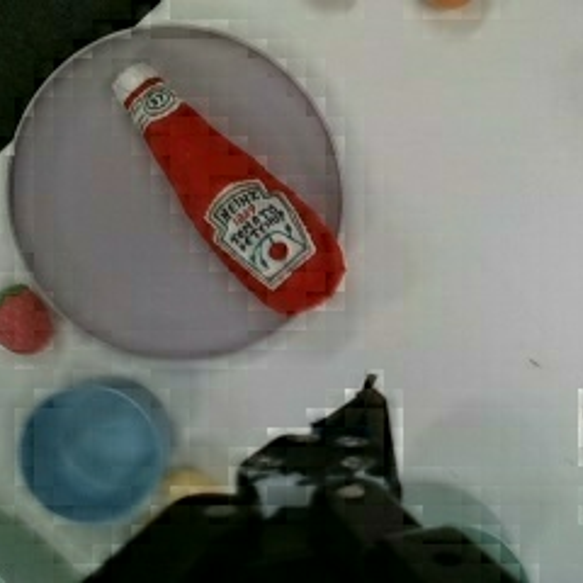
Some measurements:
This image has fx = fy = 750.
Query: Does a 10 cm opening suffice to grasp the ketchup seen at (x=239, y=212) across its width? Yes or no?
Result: Yes.
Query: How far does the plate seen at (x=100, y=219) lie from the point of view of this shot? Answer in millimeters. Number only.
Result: 553
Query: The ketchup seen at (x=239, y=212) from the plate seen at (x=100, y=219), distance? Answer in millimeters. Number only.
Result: 124
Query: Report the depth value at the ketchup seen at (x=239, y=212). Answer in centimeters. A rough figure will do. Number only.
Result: 50
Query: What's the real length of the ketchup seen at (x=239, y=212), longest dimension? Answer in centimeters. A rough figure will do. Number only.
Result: 22
